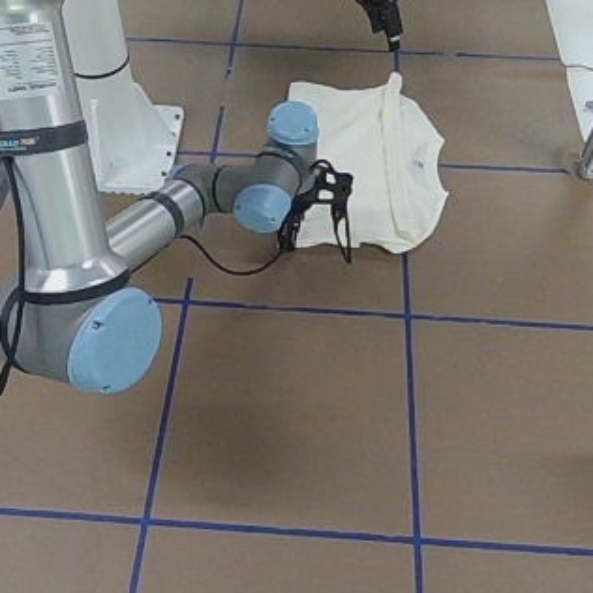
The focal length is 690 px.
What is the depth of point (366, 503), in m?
1.035
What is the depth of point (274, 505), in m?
1.031
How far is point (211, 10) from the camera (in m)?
1.787
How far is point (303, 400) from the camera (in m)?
1.132
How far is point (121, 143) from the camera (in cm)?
141.2
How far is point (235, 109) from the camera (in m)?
1.561
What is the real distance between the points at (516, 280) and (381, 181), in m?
0.342
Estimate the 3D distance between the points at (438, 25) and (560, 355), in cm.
100.7
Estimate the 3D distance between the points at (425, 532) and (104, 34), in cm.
98.5
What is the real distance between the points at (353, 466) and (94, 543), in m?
0.399
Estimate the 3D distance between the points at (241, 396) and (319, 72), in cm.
89.0
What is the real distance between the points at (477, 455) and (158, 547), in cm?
50.4
